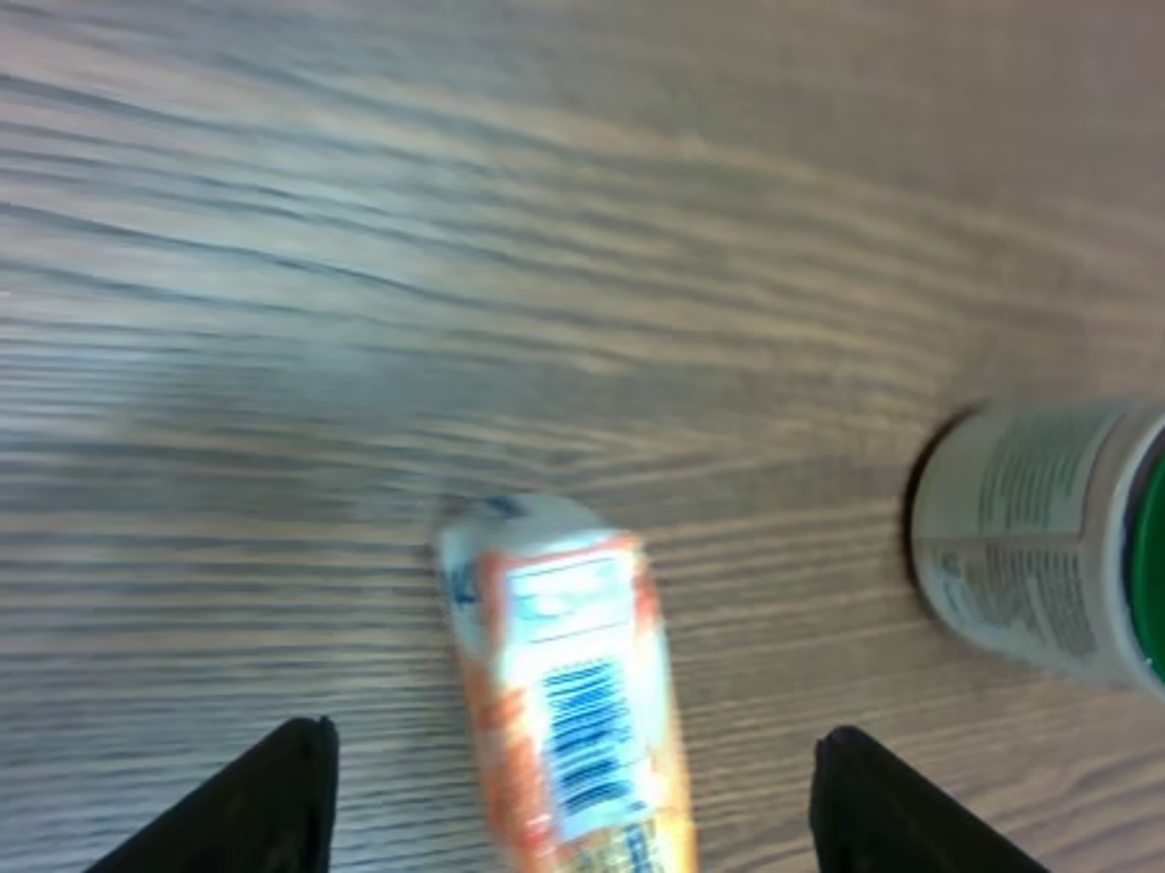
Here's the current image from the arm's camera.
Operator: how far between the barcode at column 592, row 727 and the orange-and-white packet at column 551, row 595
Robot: Looks like 2.2 centimetres.
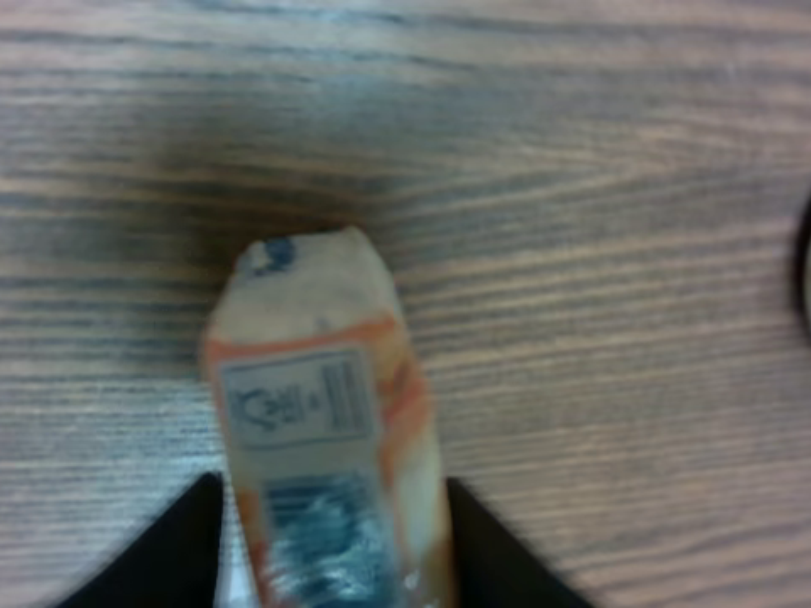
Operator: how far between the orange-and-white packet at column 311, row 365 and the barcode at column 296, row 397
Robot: Looks like 0.4 centimetres.
